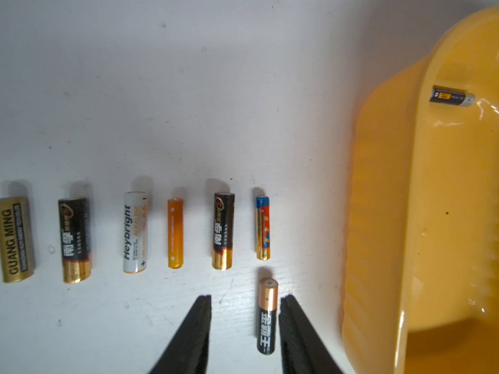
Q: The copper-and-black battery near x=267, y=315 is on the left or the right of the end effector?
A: right
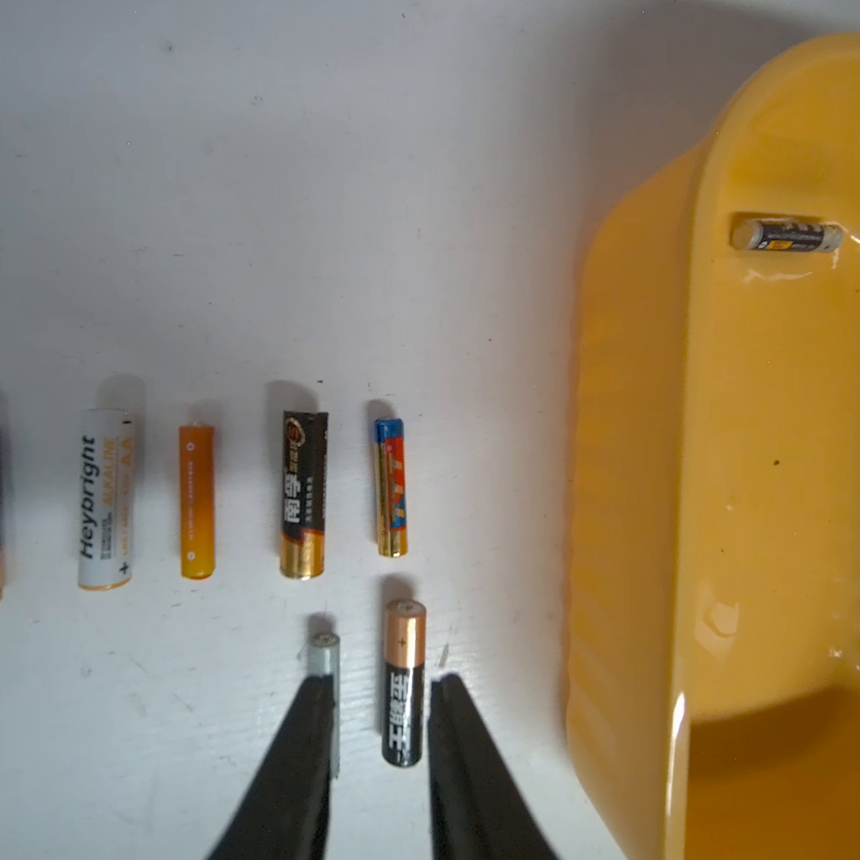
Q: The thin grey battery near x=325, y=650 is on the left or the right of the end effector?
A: left
